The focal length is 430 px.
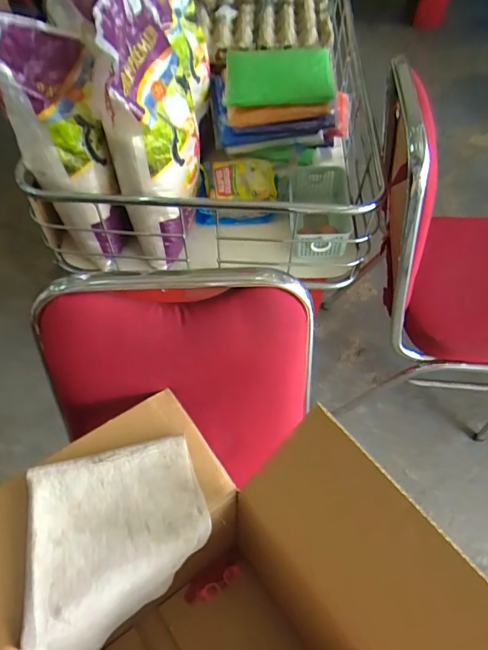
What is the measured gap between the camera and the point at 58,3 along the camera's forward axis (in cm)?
69.7

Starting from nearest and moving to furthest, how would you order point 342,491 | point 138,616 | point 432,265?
point 342,491 < point 138,616 < point 432,265

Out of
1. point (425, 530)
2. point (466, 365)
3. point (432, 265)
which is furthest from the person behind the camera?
point (432, 265)

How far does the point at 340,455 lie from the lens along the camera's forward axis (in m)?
0.41

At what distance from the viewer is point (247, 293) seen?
1.493 feet

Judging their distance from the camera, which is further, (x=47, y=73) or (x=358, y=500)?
(x=47, y=73)

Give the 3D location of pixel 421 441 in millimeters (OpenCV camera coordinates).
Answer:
(514, 340, 1257)

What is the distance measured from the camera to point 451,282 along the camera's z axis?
39.88 inches

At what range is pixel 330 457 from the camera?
41.0cm

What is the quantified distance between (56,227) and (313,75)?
0.60 m

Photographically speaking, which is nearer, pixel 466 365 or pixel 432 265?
pixel 466 365

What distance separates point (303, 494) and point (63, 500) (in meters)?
0.24

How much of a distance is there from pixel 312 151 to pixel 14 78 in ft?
2.03

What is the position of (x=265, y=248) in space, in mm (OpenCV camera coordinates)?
(37, -131, 743)

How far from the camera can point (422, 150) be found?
2.045 ft

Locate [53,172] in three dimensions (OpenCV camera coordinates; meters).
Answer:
(-0.302, -0.241, 0.684)

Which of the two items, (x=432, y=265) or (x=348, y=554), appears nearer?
(x=348, y=554)

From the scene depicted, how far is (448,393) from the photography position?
1396 millimetres

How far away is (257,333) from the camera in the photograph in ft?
1.58

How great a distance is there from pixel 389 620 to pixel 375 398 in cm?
96.7

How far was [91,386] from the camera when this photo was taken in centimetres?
50.7

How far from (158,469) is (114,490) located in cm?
4.8

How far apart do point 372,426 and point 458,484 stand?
26.6 cm
